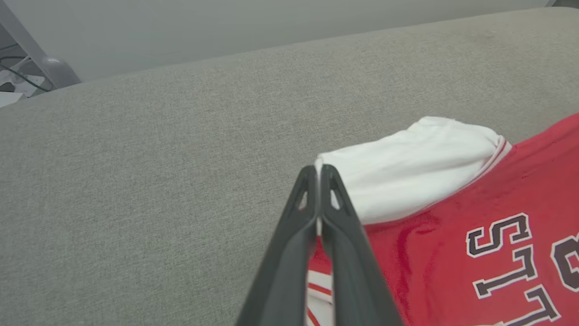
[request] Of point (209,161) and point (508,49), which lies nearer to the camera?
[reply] Point (209,161)
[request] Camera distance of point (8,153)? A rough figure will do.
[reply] 260 millimetres
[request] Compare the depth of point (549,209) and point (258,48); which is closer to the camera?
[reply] Point (549,209)
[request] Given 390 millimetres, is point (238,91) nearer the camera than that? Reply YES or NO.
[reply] YES
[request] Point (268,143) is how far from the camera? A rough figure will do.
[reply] 260 millimetres
